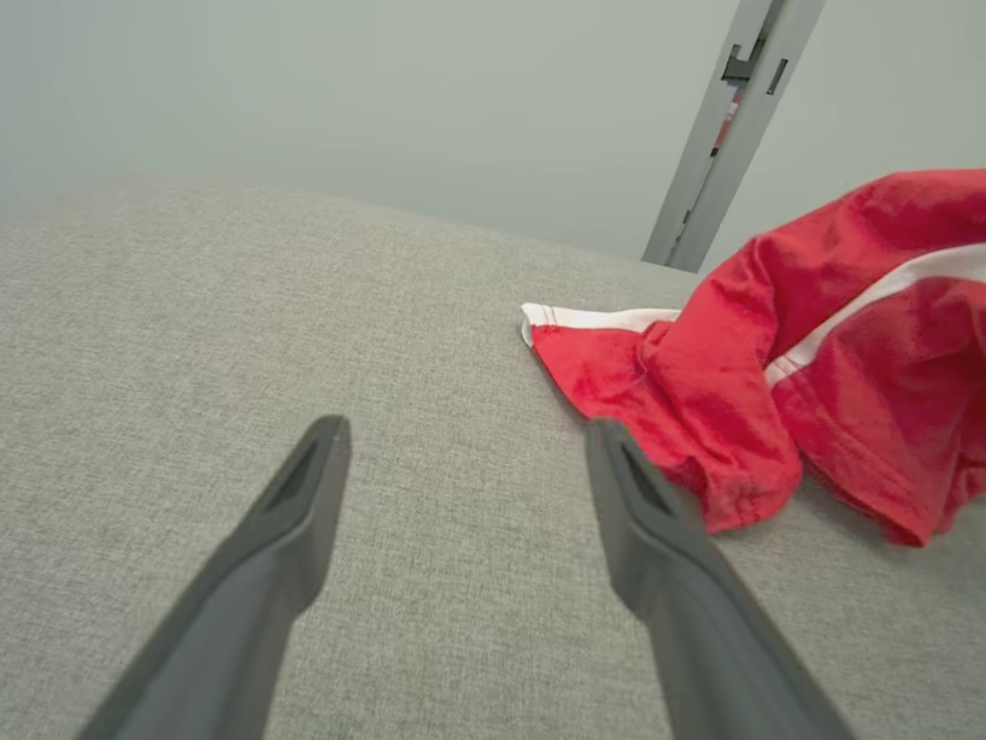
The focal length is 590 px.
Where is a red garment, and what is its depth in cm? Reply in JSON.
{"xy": [956, 336], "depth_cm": 21.5}
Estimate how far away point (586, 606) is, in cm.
19.4
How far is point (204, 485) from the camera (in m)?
0.21
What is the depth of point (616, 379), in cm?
27.1
